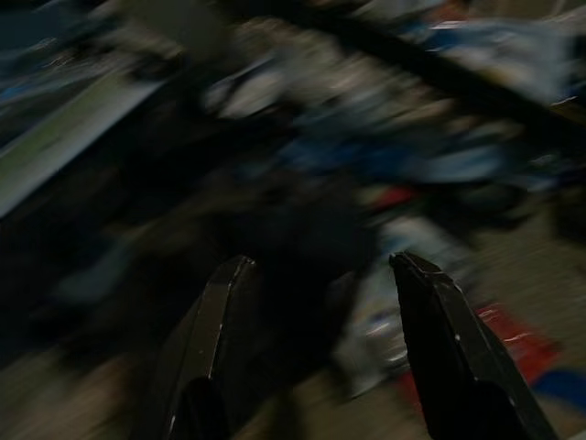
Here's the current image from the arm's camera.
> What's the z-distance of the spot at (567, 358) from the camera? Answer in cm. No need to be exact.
15 cm
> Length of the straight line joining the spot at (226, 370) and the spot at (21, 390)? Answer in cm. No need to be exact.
13 cm
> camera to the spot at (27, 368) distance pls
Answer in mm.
152 mm
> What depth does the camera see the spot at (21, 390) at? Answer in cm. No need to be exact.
15 cm
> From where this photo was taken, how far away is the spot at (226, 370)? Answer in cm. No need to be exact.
7 cm
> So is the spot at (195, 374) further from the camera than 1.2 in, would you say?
yes
